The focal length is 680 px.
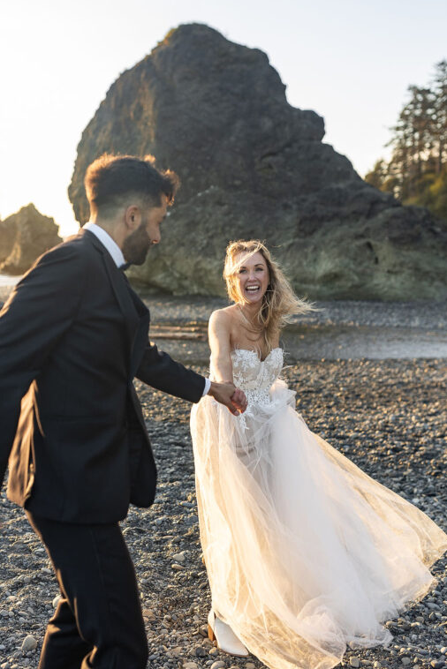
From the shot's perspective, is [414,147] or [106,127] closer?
[106,127]

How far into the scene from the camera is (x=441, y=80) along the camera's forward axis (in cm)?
5739

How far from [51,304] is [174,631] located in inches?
110

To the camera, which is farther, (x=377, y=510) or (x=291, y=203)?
(x=291, y=203)

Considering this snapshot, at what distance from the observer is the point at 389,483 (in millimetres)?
7013

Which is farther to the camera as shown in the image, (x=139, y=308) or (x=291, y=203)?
(x=291, y=203)

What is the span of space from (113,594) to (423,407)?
27.9 ft

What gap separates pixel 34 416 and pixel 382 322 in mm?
19814

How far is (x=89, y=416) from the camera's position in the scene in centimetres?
238

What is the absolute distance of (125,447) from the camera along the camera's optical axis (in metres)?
2.49

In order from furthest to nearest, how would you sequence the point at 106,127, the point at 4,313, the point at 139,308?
the point at 106,127 → the point at 139,308 → the point at 4,313

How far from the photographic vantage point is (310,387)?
1149 cm

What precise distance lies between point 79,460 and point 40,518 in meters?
0.26

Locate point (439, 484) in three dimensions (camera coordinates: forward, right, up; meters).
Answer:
(6.98, 2.17, -1.51)

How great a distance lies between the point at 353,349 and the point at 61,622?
14012 millimetres

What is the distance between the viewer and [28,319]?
2.20 metres

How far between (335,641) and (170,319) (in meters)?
18.8

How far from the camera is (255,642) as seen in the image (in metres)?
3.76

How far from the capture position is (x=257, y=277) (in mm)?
4281

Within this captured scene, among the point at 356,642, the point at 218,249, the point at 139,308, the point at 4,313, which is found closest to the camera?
the point at 4,313

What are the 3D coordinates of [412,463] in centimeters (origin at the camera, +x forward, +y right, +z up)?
(757, 206, -141)

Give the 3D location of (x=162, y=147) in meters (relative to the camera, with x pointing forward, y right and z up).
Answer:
(33.30, -3.07, 9.36)

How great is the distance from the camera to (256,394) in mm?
4211
